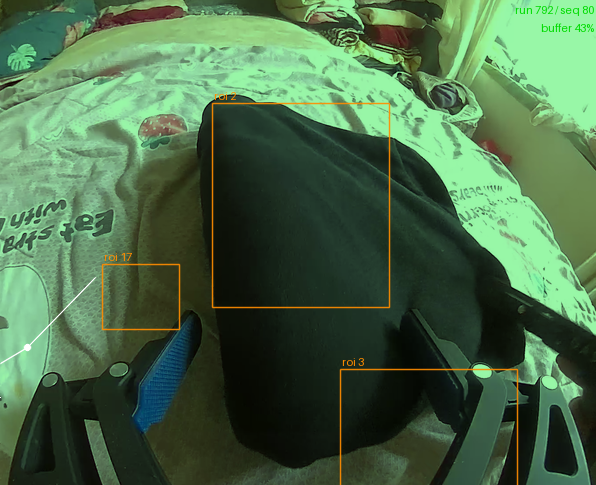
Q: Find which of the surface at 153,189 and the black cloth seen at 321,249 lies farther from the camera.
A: the surface at 153,189
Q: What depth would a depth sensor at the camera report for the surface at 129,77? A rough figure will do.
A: roughly 326 millimetres
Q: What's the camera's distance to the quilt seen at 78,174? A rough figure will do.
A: roughly 185 millimetres
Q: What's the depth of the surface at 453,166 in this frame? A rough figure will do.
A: roughly 327 millimetres
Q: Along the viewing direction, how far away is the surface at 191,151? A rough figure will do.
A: roughly 231 millimetres
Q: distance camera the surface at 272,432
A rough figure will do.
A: roughly 78 millimetres
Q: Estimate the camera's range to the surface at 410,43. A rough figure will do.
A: roughly 1256 millimetres
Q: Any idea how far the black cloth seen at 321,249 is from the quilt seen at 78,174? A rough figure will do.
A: roughly 233 millimetres
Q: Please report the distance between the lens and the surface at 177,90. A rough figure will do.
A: roughly 312 millimetres
